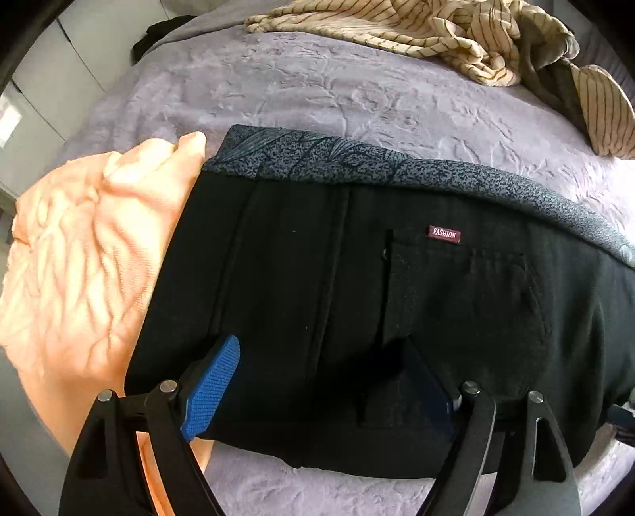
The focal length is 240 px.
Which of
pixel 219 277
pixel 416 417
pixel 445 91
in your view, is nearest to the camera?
pixel 416 417

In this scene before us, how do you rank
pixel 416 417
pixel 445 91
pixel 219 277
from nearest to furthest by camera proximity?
pixel 416 417 → pixel 219 277 → pixel 445 91

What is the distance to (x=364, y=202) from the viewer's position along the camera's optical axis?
0.422 ft

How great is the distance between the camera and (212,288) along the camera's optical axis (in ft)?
0.394

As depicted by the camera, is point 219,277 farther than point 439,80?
No

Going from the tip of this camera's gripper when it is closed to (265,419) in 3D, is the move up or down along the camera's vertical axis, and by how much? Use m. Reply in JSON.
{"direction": "down", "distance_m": 0.038}

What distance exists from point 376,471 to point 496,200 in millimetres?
164

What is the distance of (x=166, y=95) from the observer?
228mm

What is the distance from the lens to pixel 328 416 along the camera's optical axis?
0.101 meters

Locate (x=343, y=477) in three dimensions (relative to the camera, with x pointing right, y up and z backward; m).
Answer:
(0.014, -0.116, -0.101)

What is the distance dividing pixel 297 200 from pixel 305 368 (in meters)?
0.088

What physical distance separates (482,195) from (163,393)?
0.178 metres

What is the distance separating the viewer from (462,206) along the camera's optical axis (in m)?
0.123

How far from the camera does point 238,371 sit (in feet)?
0.357

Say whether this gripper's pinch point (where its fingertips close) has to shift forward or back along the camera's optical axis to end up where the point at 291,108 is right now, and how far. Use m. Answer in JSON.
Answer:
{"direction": "forward", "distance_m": 0.051}

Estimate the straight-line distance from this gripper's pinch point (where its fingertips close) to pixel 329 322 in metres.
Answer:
0.022

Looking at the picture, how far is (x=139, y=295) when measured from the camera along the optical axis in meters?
0.119

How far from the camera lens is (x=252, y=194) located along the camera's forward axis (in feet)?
0.447

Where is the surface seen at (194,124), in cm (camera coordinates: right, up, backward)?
(-12.4, 14.6, -19.2)

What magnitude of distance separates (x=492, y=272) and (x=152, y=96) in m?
0.453

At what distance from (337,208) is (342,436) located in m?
0.116

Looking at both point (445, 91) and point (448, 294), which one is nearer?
point (448, 294)

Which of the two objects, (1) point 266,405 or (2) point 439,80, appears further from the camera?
(2) point 439,80

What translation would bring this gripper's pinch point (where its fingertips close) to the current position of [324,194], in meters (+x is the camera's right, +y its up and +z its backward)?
(0.003, 0.077, -0.001)

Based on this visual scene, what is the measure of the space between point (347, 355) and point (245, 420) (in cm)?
6.1

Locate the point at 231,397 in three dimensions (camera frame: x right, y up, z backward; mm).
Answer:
(-43, -64, -106)

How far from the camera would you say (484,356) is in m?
0.100
